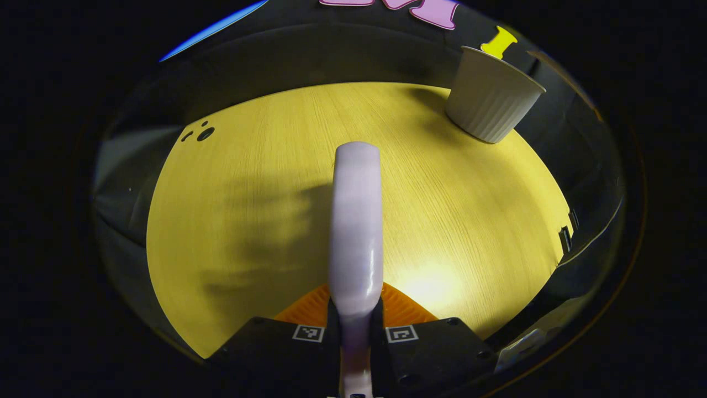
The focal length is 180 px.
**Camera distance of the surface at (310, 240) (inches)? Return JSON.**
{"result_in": 7}

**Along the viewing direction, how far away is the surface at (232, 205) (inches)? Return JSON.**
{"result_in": 8}

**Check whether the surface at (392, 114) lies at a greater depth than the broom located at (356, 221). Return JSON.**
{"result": true}

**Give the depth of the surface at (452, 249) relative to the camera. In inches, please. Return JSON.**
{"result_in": 7}

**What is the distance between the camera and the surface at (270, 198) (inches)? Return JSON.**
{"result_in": 8}

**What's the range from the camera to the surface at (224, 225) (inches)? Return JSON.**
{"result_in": 7}

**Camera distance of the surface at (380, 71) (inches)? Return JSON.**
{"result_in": 14}

